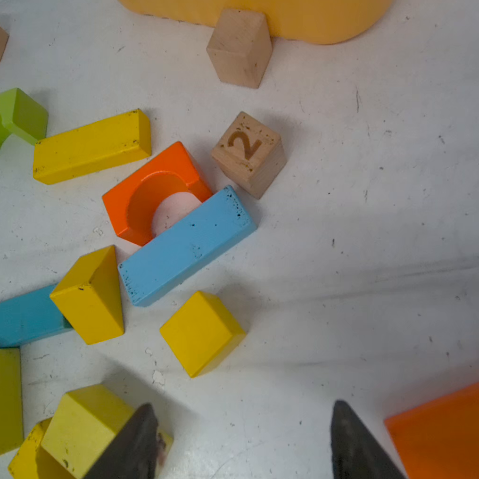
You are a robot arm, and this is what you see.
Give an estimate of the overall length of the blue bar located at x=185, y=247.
I'd say 86mm.
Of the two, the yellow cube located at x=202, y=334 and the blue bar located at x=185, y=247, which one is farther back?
The blue bar.
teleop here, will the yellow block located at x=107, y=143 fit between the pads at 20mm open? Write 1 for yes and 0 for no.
0
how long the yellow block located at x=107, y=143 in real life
Roughly 94mm at its longest.
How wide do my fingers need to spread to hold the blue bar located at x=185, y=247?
30mm wide.
